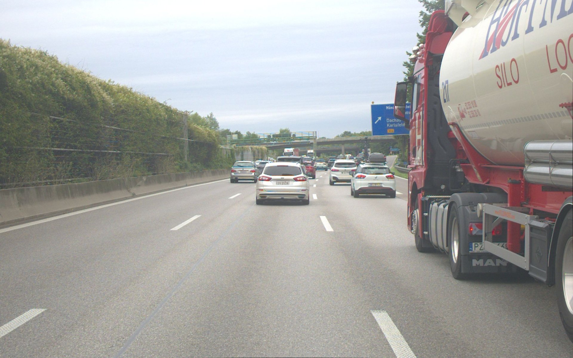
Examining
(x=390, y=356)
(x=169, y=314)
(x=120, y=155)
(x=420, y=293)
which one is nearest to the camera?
(x=390, y=356)

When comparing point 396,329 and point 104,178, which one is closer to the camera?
point 396,329

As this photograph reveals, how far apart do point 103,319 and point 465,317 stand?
349 cm

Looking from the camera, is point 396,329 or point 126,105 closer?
point 396,329

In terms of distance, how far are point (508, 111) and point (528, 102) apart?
0.88 metres

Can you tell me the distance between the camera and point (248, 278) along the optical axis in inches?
518

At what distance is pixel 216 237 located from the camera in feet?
64.0

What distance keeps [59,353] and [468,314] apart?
4141 millimetres

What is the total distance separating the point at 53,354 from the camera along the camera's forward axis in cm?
797

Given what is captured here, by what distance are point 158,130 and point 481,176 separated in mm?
36659

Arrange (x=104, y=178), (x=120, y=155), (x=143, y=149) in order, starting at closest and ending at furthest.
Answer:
(x=104, y=178)
(x=120, y=155)
(x=143, y=149)

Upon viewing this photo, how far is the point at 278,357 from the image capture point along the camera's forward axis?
7.94m

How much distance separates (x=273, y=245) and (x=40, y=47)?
15.3 metres

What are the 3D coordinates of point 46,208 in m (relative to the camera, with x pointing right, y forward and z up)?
(-6.28, 26.98, -0.86)

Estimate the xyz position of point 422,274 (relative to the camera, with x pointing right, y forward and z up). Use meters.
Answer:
(1.84, 13.69, -1.32)

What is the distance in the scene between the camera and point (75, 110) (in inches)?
1329

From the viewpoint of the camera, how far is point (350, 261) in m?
15.4

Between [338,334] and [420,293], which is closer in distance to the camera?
[338,334]

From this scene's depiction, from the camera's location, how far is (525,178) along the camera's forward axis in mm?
11868

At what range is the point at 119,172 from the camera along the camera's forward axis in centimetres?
4071

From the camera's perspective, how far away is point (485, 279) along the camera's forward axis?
38.0ft

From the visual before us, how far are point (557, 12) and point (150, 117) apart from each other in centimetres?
4070

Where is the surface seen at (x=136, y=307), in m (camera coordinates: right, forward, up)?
(-1.53, 10.55, -1.36)
